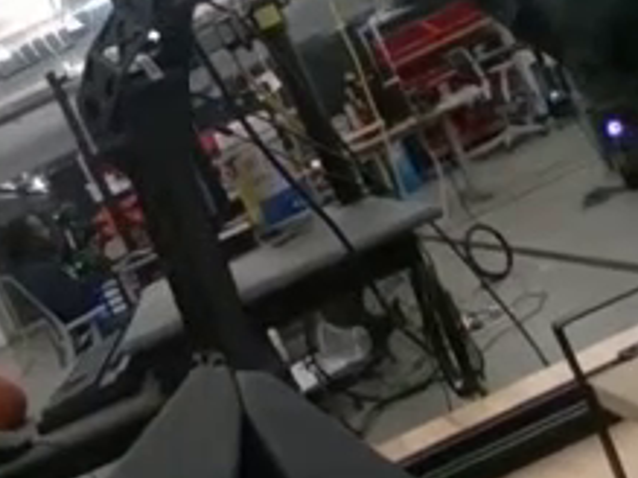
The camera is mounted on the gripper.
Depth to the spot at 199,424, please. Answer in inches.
3.5 inches.
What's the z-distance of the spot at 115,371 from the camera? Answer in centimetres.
132.5 centimetres.
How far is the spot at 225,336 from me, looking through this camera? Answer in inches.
28.6 inches.
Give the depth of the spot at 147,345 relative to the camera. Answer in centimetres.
129.0 centimetres.
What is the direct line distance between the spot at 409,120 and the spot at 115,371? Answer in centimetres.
340.1 centimetres.
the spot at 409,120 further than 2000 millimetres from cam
Yes.
